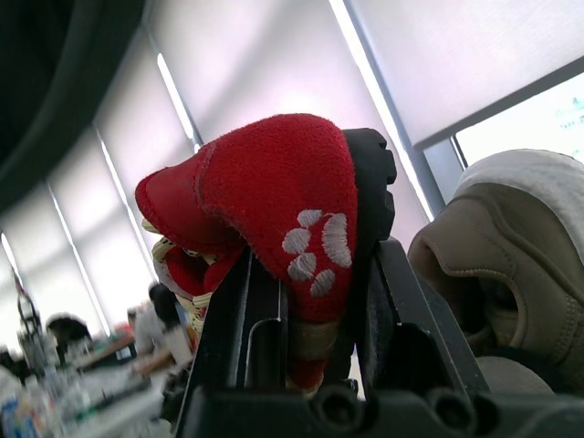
The z-distance from the camera to point x=469, y=196 is 202 millimetres.
Judging by eye, point x=435, y=265 is 193 millimetres from the camera.
Looking through the camera, point x=523, y=96 is about 862 millimetres away.
Point x=326, y=295 has a depth from the camera of 68 millimetres.
From where the picture was taken, point x=308, y=233 is about 66 millimetres away.
Of point x=487, y=36 and point x=421, y=278, the lower depth value goes to point x=421, y=278.
